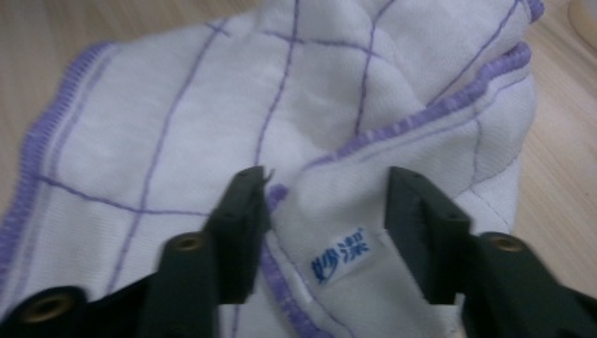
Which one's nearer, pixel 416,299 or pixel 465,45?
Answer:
Pixel 416,299, I think.
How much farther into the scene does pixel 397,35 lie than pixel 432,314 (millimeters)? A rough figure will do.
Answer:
It's 55 millimetres deeper.
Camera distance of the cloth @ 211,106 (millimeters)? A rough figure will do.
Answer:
I'd say 138 millimetres.
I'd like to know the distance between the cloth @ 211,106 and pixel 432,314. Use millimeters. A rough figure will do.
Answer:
It comes to 116 millimetres.
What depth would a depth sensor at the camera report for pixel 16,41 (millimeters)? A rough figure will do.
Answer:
It's about 151 millimetres away.
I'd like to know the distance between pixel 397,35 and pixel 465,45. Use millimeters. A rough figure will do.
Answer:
Straight line: 29 millimetres.
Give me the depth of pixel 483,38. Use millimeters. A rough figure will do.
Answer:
Close to 128 millimetres.
